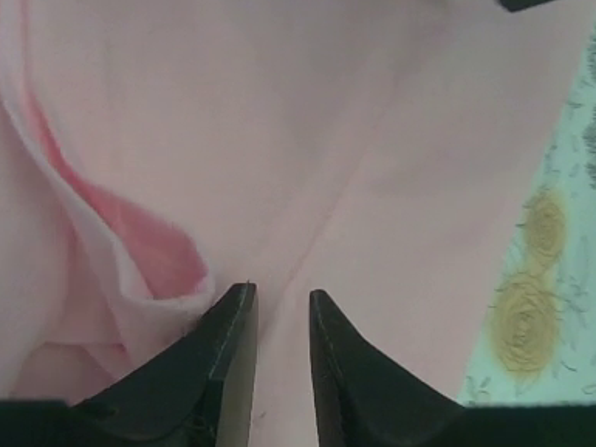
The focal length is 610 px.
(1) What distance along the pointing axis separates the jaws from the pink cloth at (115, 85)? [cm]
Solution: 4.9 cm
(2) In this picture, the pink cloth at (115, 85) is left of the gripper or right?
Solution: left
